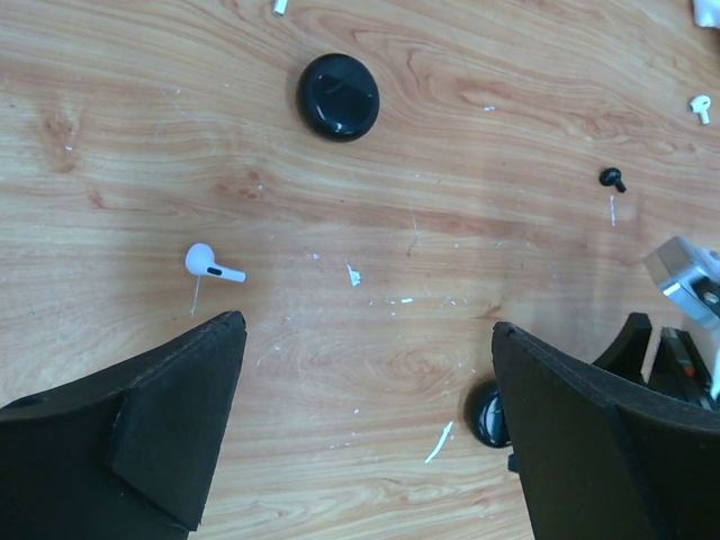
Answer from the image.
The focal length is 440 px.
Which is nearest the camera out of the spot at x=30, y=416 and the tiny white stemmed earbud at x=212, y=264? the spot at x=30, y=416
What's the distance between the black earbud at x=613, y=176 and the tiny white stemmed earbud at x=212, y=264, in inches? approximately 13.0in
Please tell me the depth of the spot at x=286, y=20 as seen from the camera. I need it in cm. approximately 24.9cm
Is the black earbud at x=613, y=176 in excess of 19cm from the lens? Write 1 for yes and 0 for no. 1
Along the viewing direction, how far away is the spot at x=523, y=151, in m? approximately 0.333m
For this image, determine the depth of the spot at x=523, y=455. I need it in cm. approximately 11.6cm
